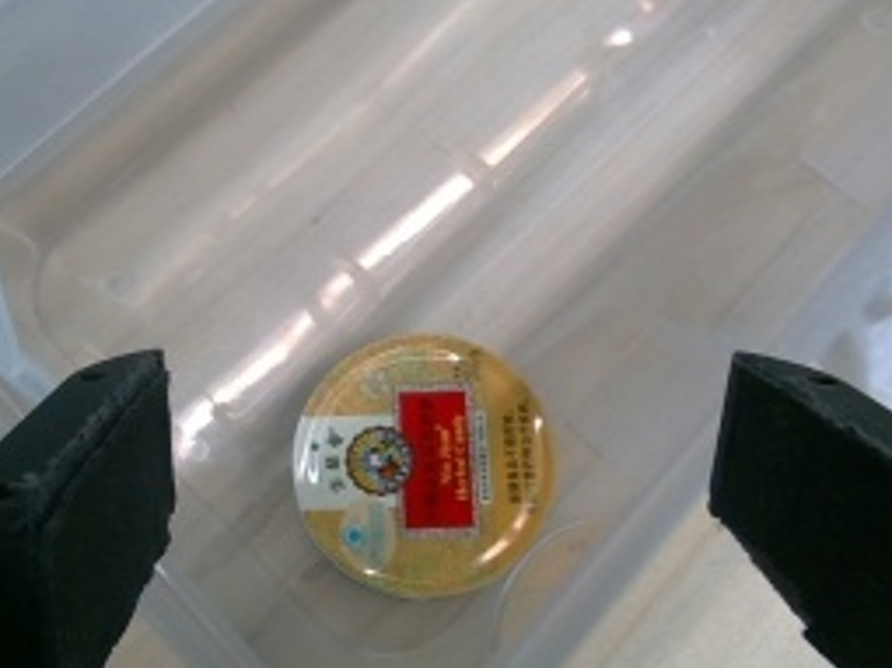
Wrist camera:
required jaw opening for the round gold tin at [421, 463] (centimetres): 6.7
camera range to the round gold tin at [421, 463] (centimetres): 20.0
